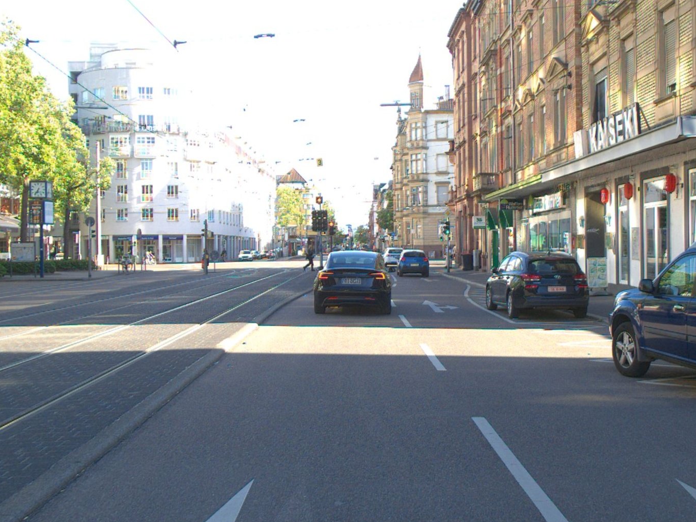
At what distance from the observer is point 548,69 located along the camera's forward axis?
32.7m

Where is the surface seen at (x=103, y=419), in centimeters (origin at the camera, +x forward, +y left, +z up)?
(733, 209, -130)

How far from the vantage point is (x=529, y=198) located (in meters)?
36.6

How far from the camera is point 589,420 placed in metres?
7.63

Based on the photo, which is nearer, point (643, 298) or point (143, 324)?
point (643, 298)

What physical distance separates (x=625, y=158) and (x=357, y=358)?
11750 millimetres

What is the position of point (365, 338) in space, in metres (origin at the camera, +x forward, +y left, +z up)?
(14.49, -0.32, -1.29)

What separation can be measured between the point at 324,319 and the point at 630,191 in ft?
32.7

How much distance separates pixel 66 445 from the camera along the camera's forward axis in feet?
21.3

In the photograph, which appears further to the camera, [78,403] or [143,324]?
[143,324]

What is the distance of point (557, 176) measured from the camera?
26569 millimetres

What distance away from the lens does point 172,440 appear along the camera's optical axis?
684 cm

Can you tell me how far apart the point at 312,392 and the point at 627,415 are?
3.31 meters

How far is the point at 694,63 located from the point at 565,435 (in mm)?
14788

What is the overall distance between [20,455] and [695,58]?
17.5 m

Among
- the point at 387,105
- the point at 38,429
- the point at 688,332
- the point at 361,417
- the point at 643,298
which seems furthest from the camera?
the point at 387,105

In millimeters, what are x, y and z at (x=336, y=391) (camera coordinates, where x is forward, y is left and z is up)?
(9101, 127, -1360)

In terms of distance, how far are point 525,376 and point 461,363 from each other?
4.39ft

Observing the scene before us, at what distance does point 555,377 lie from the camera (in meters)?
10.3

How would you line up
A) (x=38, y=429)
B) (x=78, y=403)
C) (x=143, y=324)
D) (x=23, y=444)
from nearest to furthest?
(x=23, y=444)
(x=38, y=429)
(x=78, y=403)
(x=143, y=324)

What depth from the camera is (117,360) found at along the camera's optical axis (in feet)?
38.0

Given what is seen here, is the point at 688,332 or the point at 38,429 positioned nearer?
the point at 38,429

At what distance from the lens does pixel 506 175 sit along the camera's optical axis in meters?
42.9
